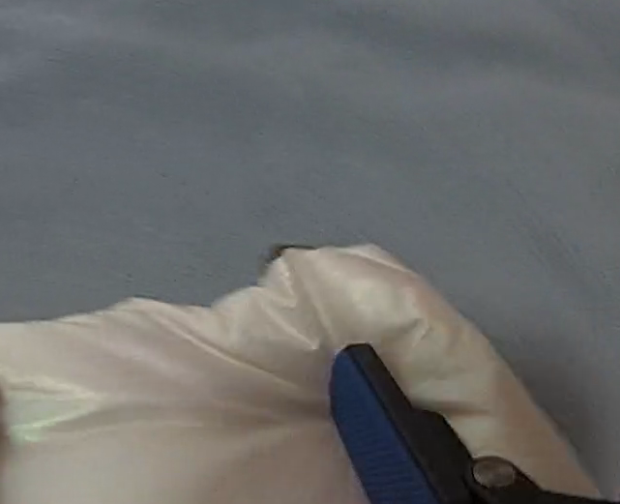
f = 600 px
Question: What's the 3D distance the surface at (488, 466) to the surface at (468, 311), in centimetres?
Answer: 7.3 cm or so.

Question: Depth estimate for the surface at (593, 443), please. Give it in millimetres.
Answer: 133 mm.

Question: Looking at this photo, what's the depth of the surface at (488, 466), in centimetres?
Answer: Roughly 8.4 cm.

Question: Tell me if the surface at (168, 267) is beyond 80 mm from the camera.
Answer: yes

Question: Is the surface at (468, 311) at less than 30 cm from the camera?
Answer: yes

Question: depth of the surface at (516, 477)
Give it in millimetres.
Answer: 82 mm from the camera.

